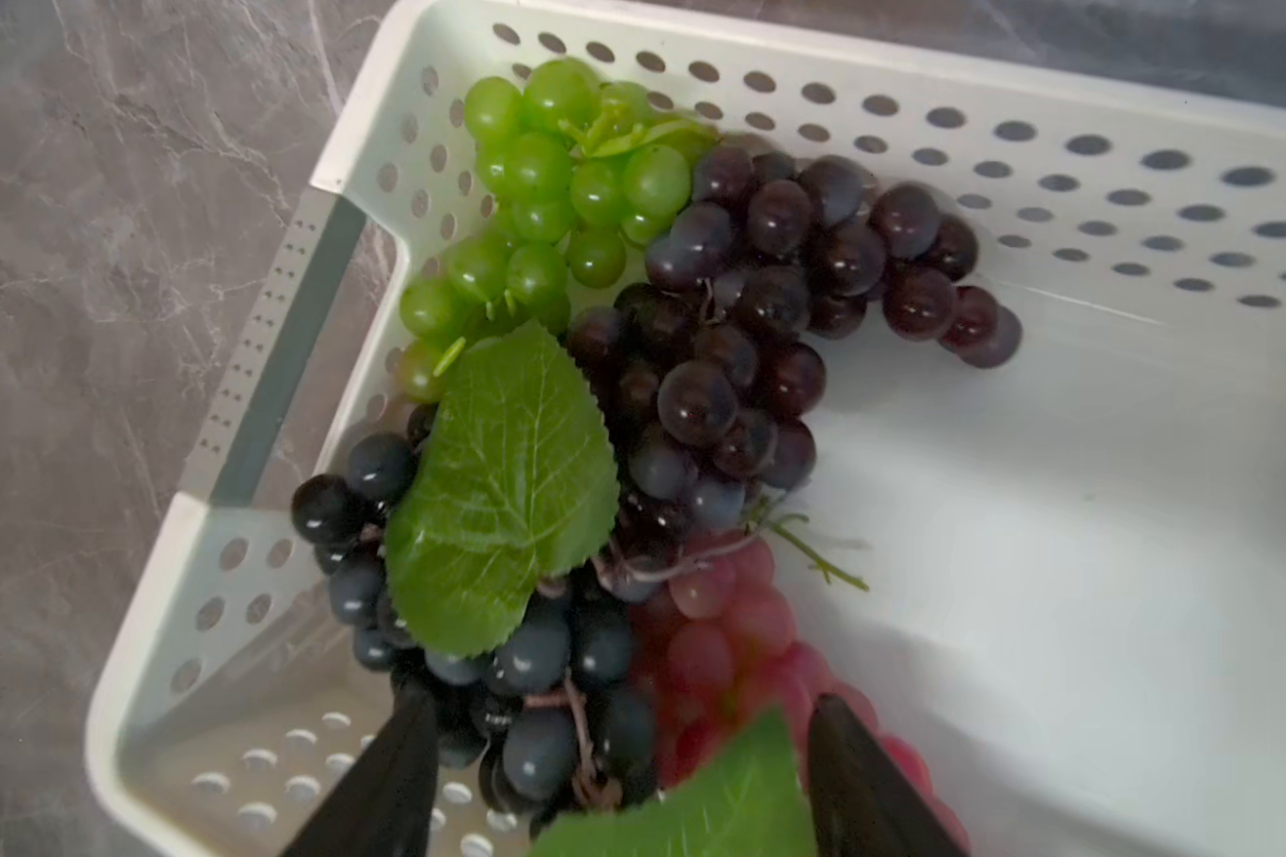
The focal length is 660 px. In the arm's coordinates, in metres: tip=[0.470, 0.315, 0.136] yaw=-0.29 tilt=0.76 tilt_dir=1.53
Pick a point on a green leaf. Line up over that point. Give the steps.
Green leaf: at (502, 515)
Spot straight below the gripper: (696, 655)
Offset right in the image ≈ -0.045 m
Offset up in the image ≈ 0.031 m
Image right, in the arm's axes = (cos(yaw), sin(yaw)) = (cos(-0.29), sin(-0.29)) = (0.958, -0.286)
Image up, in the arm's axes = (-sin(yaw), cos(yaw)) = (0.286, 0.958)
Move = offset right · image right + offset up · image up = -0.045 · (0.958, -0.286) + 0.031 · (0.286, 0.958) = (-0.034, 0.043) m
Target = tip + move = (0.470, 0.315) + (-0.034, 0.043) = (0.436, 0.358) m
Distance to move = √((-0.034)² + 0.043²) = 0.055 m
Lined up before moving (within 0.02 m)? 0.055 ≥ 0.02, so no
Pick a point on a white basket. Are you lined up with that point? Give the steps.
White basket: at (1212, 545)
Spot straight below the gripper: (696, 655)
Offset right in the image ≈ 0.139 m
Offset up in the image ≈ 0.027 m
Image right, in the arm's axes = (cos(yaw), sin(yaw)) = (cos(-0.29), sin(-0.29)) = (0.958, -0.286)
Image up, in the arm's axes = (-sin(yaw), cos(yaw)) = (0.286, 0.958)
Move = offset right · image right + offset up · image up = 0.139 · (0.958, -0.286) + 0.027 · (0.286, 0.958) = (0.141, -0.014) m
Target = tip + move = (0.470, 0.315) + (0.141, -0.014) = (0.611, 0.301) m
Distance to move = √(0.141² + (-0.014)²) = 0.142 m
Lined up (within 0.02 m)? 0.142 ≥ 0.02, so no
